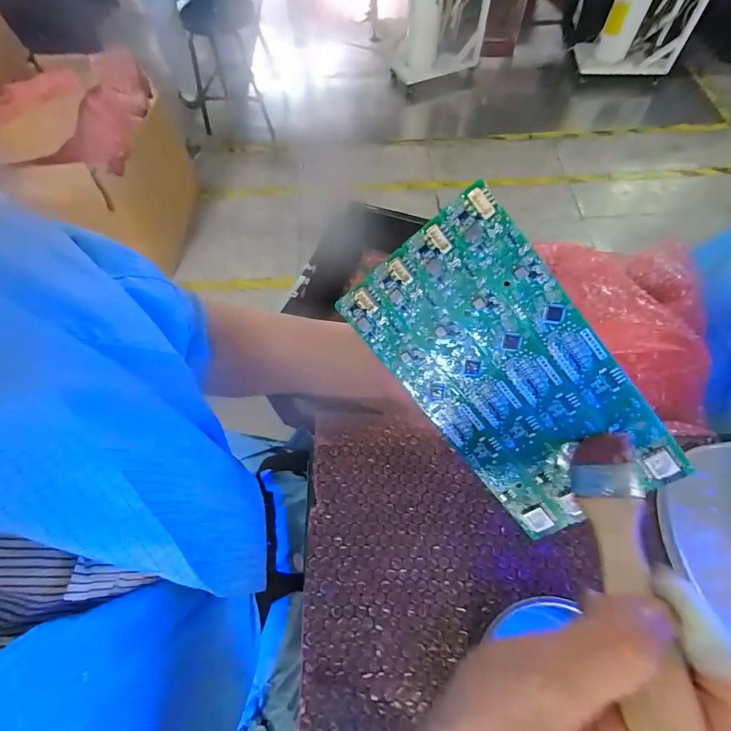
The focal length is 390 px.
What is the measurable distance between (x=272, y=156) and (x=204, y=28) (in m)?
0.65

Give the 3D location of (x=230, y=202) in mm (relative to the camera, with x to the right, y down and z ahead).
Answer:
(-639, -771, 1837)

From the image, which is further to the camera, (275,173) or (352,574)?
(275,173)

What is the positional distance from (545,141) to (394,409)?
2215 millimetres

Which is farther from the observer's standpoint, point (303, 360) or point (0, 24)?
point (0, 24)

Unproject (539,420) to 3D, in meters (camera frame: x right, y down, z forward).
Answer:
(0.105, 0.033, 0.233)

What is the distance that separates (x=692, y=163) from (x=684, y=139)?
17.2 centimetres

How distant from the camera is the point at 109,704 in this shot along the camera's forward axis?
6.62 inches

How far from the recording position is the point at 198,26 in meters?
1.87

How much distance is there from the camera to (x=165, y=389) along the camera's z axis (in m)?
0.25

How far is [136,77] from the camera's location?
1.37 meters

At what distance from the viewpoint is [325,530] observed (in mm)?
390

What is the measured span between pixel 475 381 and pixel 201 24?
248.6cm

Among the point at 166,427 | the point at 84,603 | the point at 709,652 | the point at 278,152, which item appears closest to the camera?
the point at 709,652

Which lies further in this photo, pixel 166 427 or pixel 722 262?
pixel 722 262

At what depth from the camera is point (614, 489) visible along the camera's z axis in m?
0.19

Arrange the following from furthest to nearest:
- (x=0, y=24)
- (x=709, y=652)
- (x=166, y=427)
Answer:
(x=0, y=24) > (x=166, y=427) > (x=709, y=652)

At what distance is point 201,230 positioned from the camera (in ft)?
6.02

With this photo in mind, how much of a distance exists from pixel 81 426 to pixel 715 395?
0.78 m

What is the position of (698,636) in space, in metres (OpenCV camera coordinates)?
(0.112, 0.091, 0.130)

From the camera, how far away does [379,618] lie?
35.8cm

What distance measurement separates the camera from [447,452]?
42.0cm

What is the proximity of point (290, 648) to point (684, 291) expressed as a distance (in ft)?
2.32
